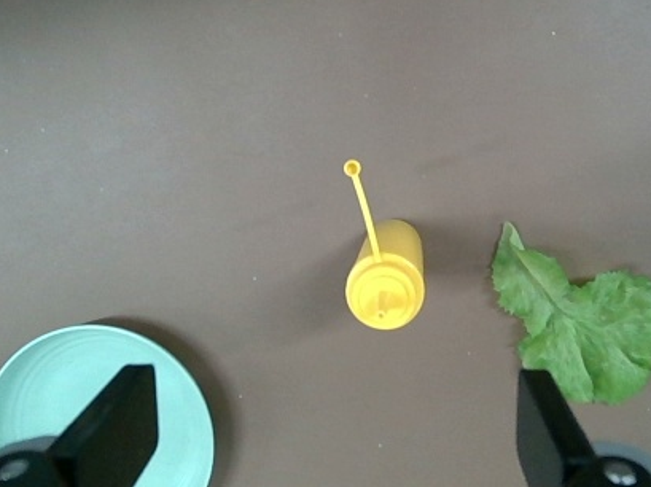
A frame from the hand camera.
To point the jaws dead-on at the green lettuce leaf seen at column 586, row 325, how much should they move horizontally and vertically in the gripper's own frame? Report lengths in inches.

Move 7.0in to the right and 4.4in down.

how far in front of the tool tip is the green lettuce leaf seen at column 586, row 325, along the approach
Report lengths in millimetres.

Roughly 316mm ahead of the tips.

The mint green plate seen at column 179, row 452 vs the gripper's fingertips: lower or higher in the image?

The mint green plate seen at column 179, row 452 is lower in the image.

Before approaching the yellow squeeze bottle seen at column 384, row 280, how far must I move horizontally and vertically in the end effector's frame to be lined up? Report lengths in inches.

It's 0.5in to the right and 1.3in down.

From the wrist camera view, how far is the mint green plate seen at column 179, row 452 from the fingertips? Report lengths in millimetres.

438mm.

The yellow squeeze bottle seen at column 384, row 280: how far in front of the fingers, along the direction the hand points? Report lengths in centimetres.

Around 19.2cm forward.

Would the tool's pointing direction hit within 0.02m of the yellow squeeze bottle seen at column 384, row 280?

Nope

